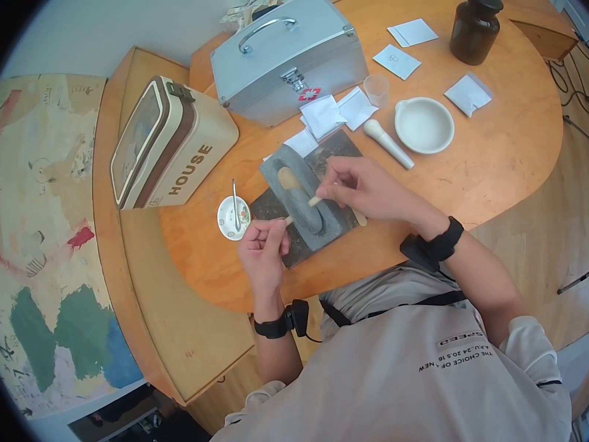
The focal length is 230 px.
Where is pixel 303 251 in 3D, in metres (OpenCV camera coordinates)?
(0.016, 0.054, 0.403)

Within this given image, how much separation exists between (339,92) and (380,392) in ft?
1.567

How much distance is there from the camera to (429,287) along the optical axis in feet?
1.176

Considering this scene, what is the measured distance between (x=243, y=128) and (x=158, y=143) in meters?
0.210

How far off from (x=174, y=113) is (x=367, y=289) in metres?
0.501

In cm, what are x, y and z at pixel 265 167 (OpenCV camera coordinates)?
(-4.9, -8.8, 36.4)

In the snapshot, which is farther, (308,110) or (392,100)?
(308,110)

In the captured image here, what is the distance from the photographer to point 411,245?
0.300 meters

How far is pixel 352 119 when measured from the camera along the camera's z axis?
1.215ft

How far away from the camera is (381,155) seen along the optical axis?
14.25 inches

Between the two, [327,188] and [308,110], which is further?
[308,110]

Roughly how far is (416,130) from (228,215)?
41.9cm

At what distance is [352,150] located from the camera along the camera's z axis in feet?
1.145

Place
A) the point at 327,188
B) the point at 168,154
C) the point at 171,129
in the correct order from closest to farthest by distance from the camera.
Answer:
the point at 327,188
the point at 171,129
the point at 168,154

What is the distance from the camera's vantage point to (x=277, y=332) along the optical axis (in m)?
0.350

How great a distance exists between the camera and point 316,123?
39.2cm

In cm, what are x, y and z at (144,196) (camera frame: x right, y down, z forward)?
(-33.8, -5.5, 42.3)

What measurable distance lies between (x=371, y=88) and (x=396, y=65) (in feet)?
0.257

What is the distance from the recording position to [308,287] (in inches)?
17.89

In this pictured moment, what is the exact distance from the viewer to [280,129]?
440 mm

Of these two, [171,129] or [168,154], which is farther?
[168,154]

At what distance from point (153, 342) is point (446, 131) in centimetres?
96.5

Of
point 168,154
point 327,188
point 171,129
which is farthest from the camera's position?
point 168,154
